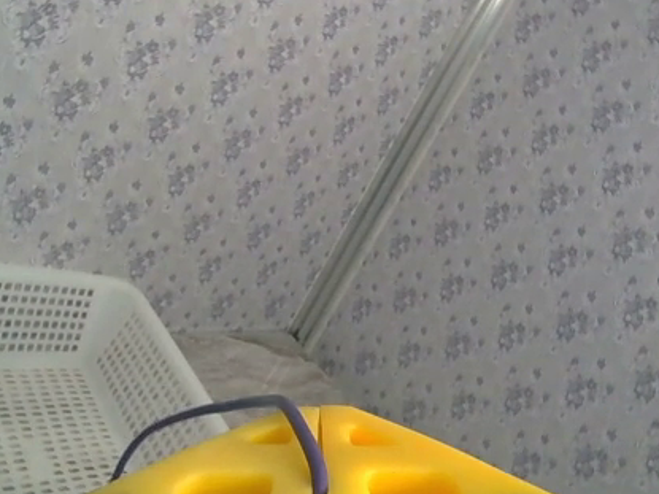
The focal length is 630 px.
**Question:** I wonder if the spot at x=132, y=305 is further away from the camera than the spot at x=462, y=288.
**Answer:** no

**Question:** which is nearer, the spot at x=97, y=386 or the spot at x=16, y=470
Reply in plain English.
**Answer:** Should be the spot at x=16, y=470.

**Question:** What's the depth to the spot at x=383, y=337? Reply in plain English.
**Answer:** It's about 1039mm away.

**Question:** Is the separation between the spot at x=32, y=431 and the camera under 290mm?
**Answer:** no

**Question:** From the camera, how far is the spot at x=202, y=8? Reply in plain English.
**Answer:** 667mm, roughly.

